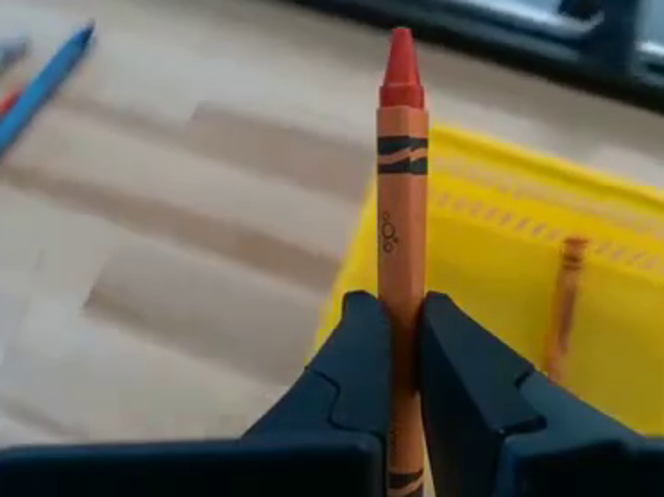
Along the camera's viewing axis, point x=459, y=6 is 28.7 cm out.
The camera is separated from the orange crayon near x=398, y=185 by 9.5 cm.
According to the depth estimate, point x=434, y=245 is 25.7 cm from the camera.
